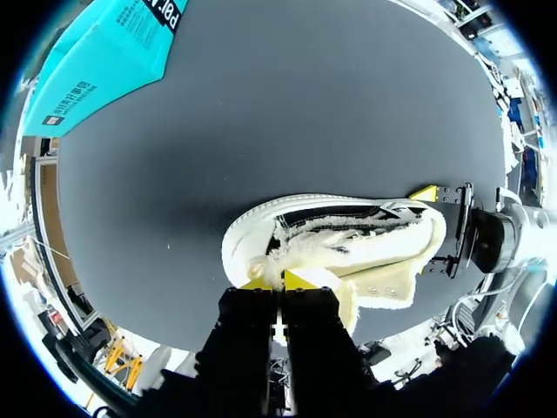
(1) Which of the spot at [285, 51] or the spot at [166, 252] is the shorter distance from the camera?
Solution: The spot at [285, 51].
